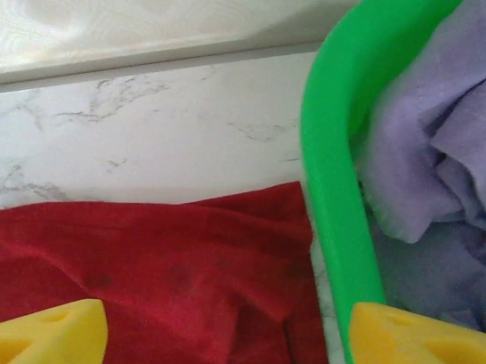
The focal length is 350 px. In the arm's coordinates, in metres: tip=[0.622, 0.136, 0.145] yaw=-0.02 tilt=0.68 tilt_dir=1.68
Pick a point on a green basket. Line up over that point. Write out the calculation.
Green basket: at (333, 190)
Going straight down, the gripper lands at: (250, 292)
Gap right in the image: about 0.034 m
Gap up in the image: about 0.040 m
Image right, in the arm's axes = (cos(yaw), sin(yaw)) = (cos(-0.02), sin(-0.02)) = (1.000, -0.020)
Image up, in the arm's axes = (-sin(yaw), cos(yaw)) = (0.020, 1.000)
Move = gap right * image right + gap up * image up = 0.034 * (1.000, -0.020) + 0.040 * (0.020, 1.000) = (0.035, 0.039) m
New position = tip + move = (0.622, 0.136) + (0.035, 0.039) = (0.657, 0.175) m
Distance to move = sqrt(0.035^2 + 0.039^2) = 0.052 m
Lined up before the move (within 0.02 m)? 0.052 >= 0.02, so no
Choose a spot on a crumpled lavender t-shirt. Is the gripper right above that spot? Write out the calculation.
Crumpled lavender t-shirt: at (440, 145)
Going straight down, the gripper lands at: (250, 292)
Gap right in the image: about 0.075 m
Gap up in the image: about 0.057 m
Image right, in the arm's axes = (cos(yaw), sin(yaw)) = (cos(-0.02), sin(-0.02)) = (1.000, -0.020)
Image up, in the arm's axes = (-sin(yaw), cos(yaw)) = (0.020, 1.000)
Move = gap right * image right + gap up * image up = 0.075 * (1.000, -0.020) + 0.057 * (0.020, 1.000) = (0.076, 0.056) m
New position = tip + move = (0.622, 0.136) + (0.076, 0.056) = (0.698, 0.192) m
Distance to move = sqrt(0.076^2 + 0.056^2) = 0.094 m
Lined up (within 0.02 m)? 0.094 >= 0.02, so no
